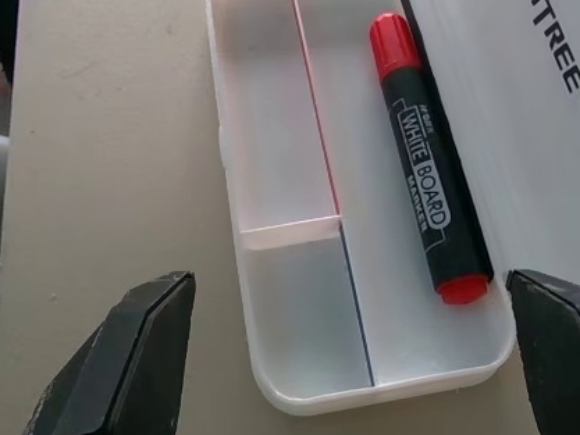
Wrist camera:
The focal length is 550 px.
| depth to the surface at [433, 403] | 18cm. |
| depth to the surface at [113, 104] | 25cm. |
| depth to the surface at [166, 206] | 22cm. |
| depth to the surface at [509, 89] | 19cm. |
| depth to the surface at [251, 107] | 24cm. |
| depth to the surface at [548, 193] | 17cm. |
